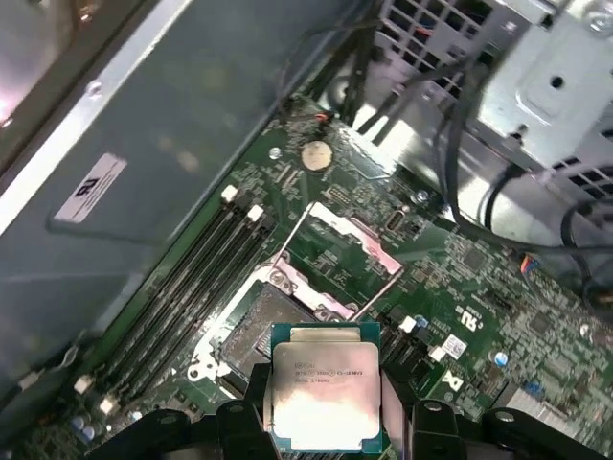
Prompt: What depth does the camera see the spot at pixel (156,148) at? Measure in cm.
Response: That's 16.2 cm.

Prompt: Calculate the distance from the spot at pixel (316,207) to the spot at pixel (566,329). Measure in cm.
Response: roughly 18.0 cm

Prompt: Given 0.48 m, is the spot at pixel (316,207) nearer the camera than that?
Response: yes

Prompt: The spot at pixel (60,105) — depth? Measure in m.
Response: Approximately 0.104 m.

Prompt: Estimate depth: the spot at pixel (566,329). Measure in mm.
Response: Estimated at 243 mm.

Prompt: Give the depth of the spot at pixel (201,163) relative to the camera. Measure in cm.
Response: Maybe 21.2 cm.

